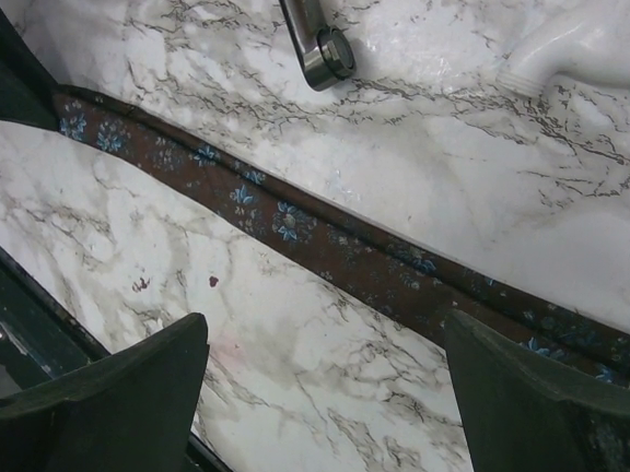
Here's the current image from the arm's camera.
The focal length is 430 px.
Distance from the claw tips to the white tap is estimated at 14.5cm.
